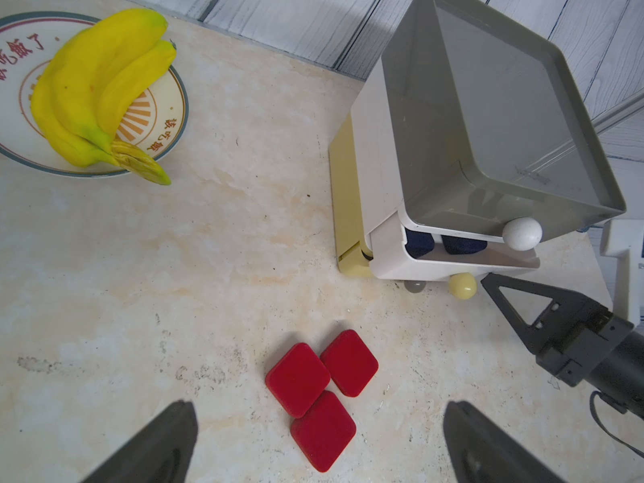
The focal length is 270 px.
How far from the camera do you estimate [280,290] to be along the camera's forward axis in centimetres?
32.4

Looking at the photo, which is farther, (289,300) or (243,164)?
(243,164)

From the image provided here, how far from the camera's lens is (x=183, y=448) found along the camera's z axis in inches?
3.18

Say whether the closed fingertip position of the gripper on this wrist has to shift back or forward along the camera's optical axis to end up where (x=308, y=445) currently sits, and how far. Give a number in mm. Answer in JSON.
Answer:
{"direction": "forward", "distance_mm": 168}

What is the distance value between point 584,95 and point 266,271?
80.7cm

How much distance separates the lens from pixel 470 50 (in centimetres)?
25.6

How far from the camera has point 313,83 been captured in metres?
0.465

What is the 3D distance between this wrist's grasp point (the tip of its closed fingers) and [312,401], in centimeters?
21.1

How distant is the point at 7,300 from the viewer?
0.728ft

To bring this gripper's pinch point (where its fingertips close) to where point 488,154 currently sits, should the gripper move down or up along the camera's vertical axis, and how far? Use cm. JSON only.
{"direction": "up", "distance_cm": 11.6}

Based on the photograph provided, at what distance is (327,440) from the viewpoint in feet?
0.880

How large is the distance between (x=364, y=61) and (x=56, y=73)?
0.449 meters

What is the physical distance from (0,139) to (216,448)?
1.128ft

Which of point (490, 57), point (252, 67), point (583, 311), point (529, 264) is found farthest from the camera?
point (252, 67)

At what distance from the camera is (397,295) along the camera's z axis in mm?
390

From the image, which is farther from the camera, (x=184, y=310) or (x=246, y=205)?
(x=246, y=205)

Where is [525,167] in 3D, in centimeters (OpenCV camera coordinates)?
(16.3, -5.5, 22.6)

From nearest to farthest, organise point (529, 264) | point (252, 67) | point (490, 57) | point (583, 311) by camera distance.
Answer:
point (583, 311) < point (490, 57) < point (529, 264) < point (252, 67)

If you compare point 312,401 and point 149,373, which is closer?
point 149,373

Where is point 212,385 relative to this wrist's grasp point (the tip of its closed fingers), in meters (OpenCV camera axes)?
(-0.108, 0.082, 0.170)

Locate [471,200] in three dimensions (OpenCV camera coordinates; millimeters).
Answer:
(116, -30, 218)

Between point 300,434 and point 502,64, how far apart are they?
393mm

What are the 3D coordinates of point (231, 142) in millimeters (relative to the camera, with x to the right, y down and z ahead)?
(-122, -123, 364)

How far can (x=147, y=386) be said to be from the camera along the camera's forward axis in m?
0.241

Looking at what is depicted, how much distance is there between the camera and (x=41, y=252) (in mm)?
242

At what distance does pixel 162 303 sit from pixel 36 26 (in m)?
0.318

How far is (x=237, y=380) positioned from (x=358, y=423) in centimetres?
14.9
